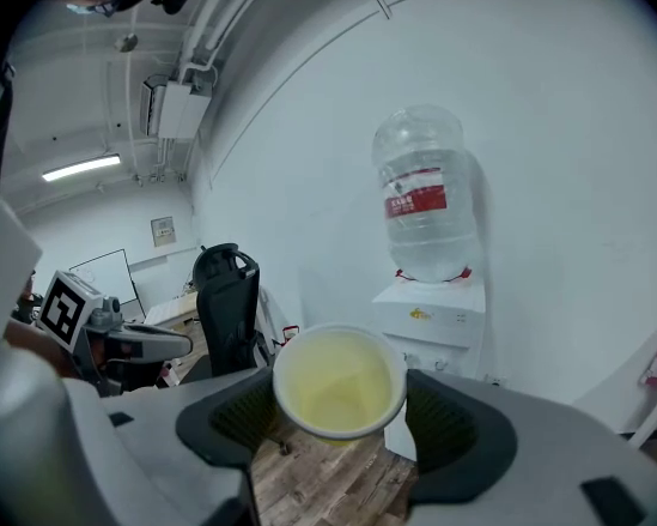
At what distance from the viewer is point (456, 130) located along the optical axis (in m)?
0.347

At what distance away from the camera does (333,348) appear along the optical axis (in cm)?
10.0

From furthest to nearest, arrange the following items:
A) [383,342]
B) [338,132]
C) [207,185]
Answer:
[207,185] → [338,132] → [383,342]

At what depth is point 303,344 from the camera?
99 millimetres

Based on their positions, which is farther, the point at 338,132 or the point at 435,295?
the point at 338,132

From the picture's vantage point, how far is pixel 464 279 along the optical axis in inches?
15.87

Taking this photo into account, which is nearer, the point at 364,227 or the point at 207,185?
the point at 364,227

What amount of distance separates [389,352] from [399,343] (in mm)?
442

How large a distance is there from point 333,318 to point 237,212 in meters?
1.379

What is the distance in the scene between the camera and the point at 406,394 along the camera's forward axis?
0.073 meters

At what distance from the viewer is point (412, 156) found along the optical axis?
1.212 feet

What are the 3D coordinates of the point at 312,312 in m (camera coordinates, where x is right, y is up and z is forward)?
(-0.105, -0.322, 1.164)

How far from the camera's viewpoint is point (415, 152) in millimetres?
364

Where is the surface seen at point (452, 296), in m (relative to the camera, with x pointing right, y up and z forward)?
(0.293, -0.076, 0.367)

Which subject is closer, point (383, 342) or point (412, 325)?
point (383, 342)

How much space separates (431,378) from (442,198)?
16.33 inches

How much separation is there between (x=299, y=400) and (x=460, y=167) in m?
0.540

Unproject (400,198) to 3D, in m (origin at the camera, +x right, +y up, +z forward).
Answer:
(0.174, 0.162, 0.416)

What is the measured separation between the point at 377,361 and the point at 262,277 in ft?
5.184

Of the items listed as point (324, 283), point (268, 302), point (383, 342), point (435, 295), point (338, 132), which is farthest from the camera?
point (268, 302)

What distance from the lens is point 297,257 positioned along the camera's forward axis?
3.760 feet

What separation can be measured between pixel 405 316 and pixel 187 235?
4242mm

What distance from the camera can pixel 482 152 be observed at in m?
0.410
